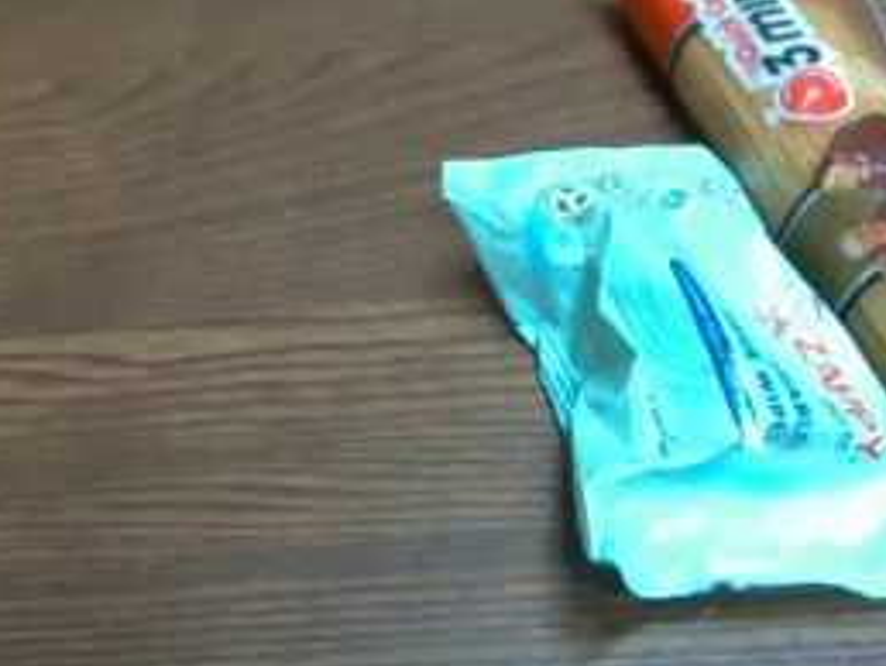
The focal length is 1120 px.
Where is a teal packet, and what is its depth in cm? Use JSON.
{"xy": [753, 475], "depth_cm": 23.4}
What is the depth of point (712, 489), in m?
0.234
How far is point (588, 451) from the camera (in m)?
0.242
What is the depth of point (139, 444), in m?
0.284
